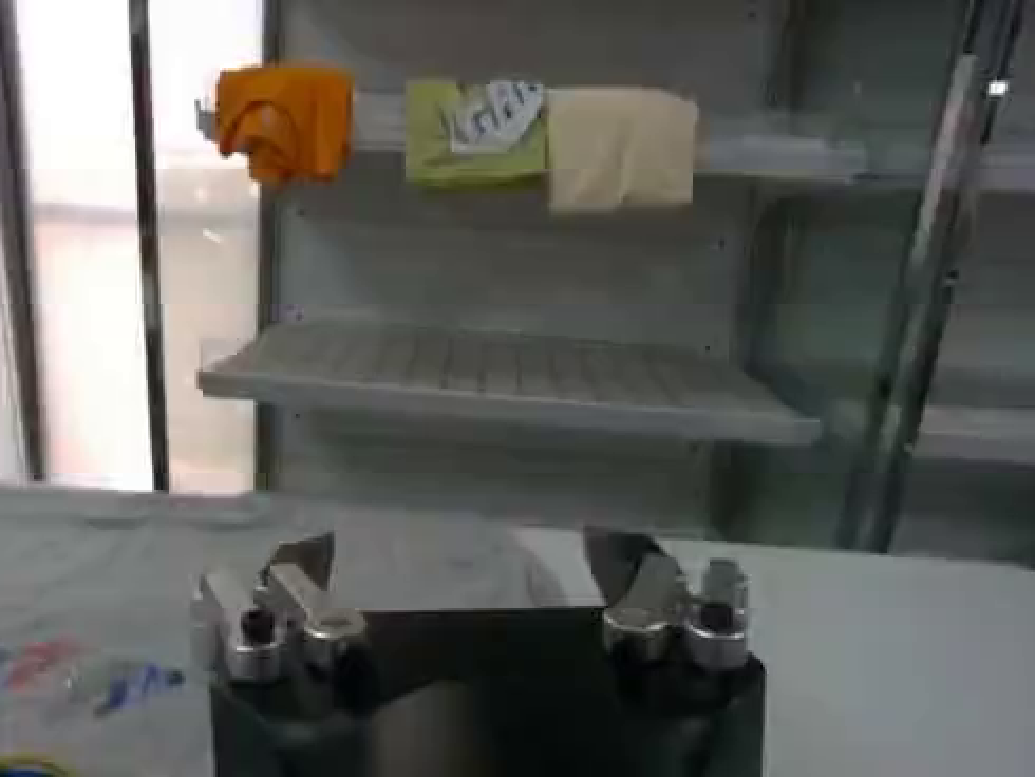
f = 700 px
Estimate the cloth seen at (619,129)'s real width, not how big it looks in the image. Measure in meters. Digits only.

0.186

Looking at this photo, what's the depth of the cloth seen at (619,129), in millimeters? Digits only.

900

